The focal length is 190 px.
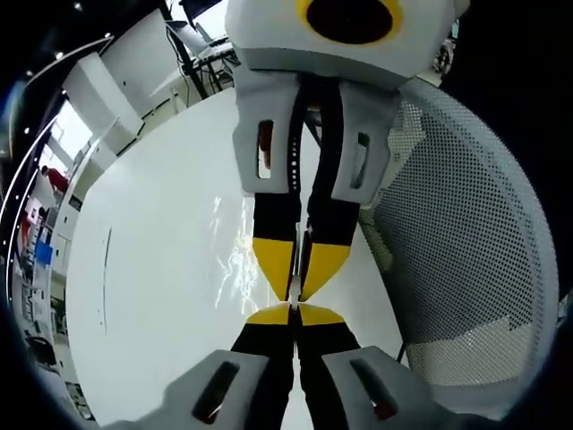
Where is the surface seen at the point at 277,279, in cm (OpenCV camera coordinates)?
(-1.0, 4.4, 12.7)

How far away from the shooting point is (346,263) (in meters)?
0.21

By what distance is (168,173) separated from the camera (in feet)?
1.24

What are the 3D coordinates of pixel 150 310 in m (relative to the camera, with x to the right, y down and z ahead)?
(-0.241, 0.161, 0.226)

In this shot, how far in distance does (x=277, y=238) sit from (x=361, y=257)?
136mm

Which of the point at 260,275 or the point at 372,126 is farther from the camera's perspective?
the point at 260,275

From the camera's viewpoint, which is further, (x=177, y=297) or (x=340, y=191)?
(x=177, y=297)

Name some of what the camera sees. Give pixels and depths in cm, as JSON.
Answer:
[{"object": "white table", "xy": [152, 269], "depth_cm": 26.3}]

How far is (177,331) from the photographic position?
0.20 meters

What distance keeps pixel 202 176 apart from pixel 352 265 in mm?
308

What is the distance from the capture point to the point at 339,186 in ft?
0.33

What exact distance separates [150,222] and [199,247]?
0.542 ft

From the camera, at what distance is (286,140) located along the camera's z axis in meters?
0.09

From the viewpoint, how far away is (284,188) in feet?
0.34

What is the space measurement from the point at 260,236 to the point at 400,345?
7.84 inches

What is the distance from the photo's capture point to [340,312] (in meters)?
0.19

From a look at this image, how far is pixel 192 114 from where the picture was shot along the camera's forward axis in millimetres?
519
